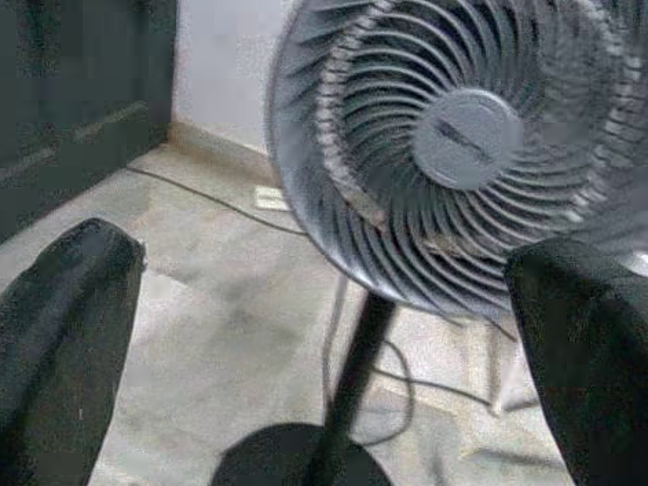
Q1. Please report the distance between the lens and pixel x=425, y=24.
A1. 12.7 in

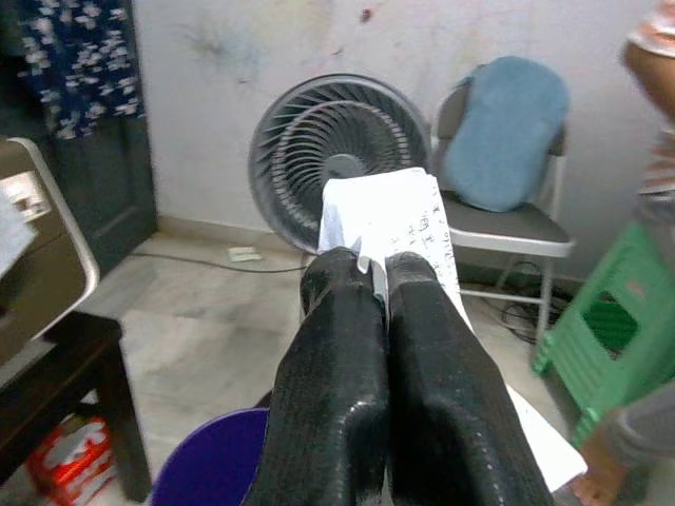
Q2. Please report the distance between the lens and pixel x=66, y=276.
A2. 20.3 in

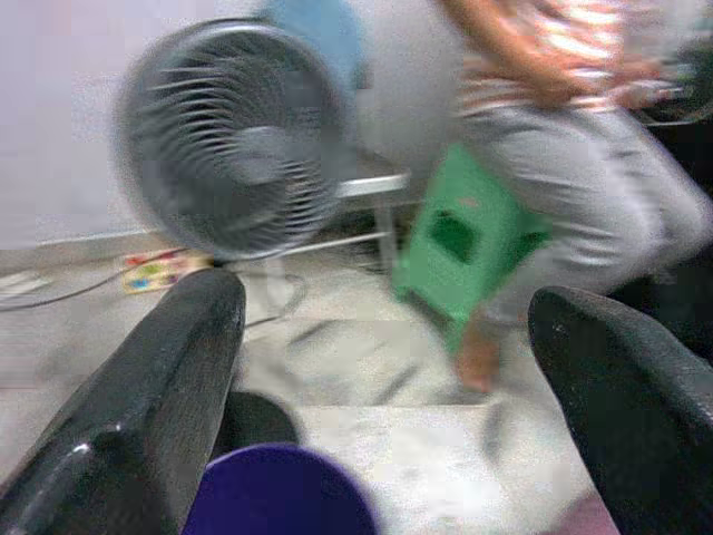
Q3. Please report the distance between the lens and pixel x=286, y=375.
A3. 42.4 in

